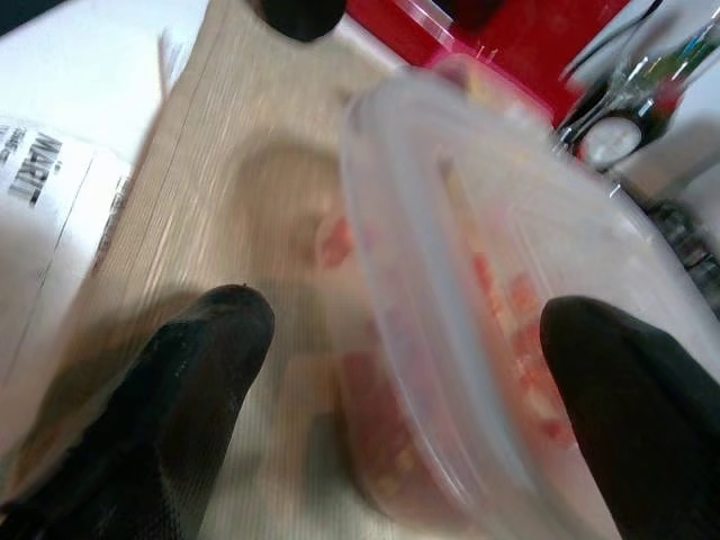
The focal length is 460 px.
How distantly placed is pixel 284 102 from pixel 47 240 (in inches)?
5.22

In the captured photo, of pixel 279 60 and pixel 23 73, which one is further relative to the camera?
pixel 279 60

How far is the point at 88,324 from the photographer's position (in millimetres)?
99

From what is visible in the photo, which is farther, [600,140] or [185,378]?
[600,140]

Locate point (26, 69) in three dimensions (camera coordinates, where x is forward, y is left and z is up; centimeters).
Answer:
(13.3, 9.8, 5.8)

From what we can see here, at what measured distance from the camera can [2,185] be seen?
106 mm

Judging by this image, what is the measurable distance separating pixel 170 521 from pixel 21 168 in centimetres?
9.5

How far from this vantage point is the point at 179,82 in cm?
17.3

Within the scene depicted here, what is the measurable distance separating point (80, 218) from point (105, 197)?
0.035ft

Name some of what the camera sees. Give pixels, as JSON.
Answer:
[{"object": "container", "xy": [484, 282]}]

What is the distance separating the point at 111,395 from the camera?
61mm

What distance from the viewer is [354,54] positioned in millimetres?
322

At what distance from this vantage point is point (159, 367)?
0.214 feet

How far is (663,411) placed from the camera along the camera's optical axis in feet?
0.216

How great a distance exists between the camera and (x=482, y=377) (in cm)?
8.9

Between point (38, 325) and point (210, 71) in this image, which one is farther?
point (210, 71)

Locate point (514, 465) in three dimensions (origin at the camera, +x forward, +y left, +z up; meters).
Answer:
(0.084, -0.028, -0.036)

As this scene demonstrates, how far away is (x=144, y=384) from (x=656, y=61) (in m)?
0.609
